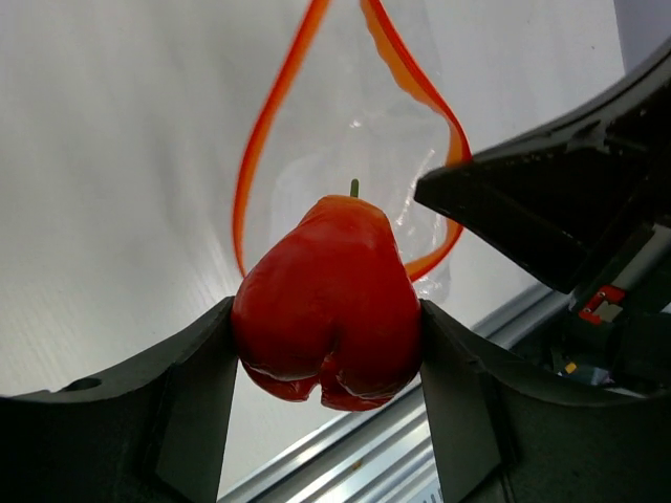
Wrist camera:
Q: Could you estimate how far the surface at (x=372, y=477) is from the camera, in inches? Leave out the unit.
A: 15.8
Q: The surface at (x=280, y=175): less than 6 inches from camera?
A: No.
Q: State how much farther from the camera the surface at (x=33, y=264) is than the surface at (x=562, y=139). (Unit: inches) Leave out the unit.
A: 4.5
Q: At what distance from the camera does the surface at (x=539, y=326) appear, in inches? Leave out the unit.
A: 19.5
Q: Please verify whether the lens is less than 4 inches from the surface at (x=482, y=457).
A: Yes.
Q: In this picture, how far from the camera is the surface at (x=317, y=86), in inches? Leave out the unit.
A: 13.6
